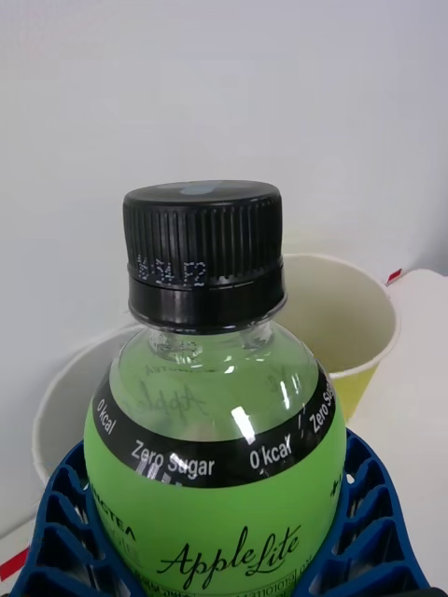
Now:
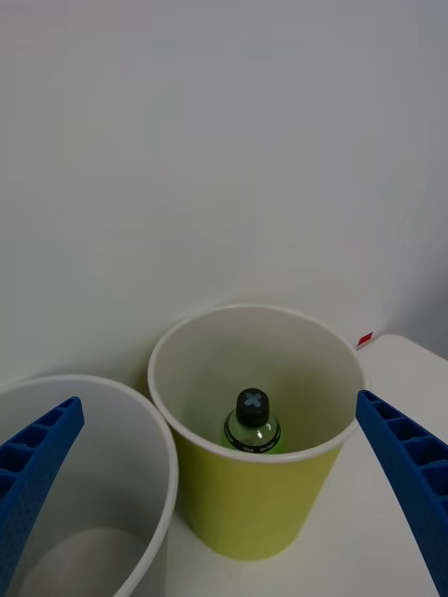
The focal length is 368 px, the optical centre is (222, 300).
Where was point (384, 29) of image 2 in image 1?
out of view
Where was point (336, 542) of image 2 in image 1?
[370, 443]
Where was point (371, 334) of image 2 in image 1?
[399, 271]
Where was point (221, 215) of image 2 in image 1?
[268, 178]
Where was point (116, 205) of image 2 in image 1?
[184, 181]
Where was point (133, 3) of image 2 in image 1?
[194, 3]
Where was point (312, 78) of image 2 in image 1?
[348, 38]
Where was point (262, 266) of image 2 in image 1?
[303, 218]
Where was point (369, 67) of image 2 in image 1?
[404, 14]
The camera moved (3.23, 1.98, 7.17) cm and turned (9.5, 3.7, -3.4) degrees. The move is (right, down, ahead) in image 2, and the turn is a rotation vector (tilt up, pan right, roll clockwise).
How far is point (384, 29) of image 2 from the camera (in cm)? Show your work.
Match in image 1: out of view, so can't triangulate
Estimated depth: about 40.5 cm
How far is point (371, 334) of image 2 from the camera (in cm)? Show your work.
Match in image 1: (399, 271)
Lens distortion: small
Corrected for the turn = (399, 271) rotated by (-9.5, -3.7, 3.4) degrees = (371, 342)
Parallax in y = 342 - 334 = 8 px, too small to triangulate
Estimated depth: about 73.9 cm
